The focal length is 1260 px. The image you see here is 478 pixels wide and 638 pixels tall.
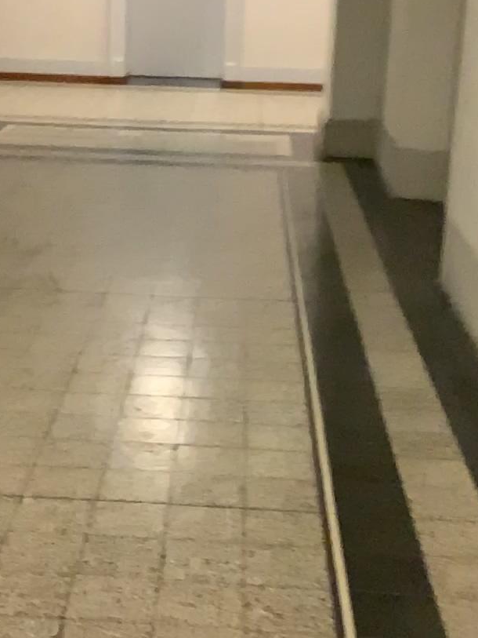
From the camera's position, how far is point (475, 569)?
3.09 m

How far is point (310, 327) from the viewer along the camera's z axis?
4.85 meters

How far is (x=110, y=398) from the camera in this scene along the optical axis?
13.3 ft

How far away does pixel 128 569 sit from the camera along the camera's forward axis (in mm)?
3002

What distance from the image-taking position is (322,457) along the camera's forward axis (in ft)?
12.1

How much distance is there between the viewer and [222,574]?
3000mm

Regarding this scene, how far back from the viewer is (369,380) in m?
4.33
